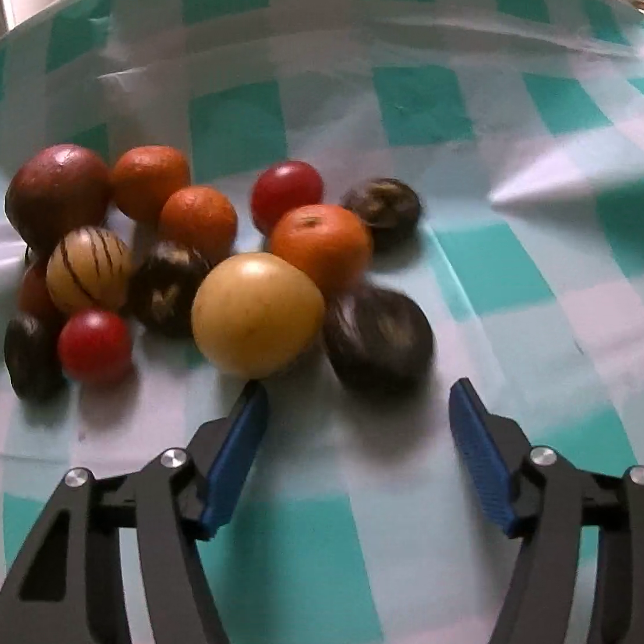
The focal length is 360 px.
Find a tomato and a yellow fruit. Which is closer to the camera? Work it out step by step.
Tomato: at (292, 184), depth: about 15.5 cm
Yellow fruit: at (256, 315), depth: about 10.2 cm
Comparison: 10.2 < 15.5
Closer to the camera: yellow fruit
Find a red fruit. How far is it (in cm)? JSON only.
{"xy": [94, 342], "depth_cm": 11.0}
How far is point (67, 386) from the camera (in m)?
0.122
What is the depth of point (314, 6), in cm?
17.0
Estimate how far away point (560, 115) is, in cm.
19.9
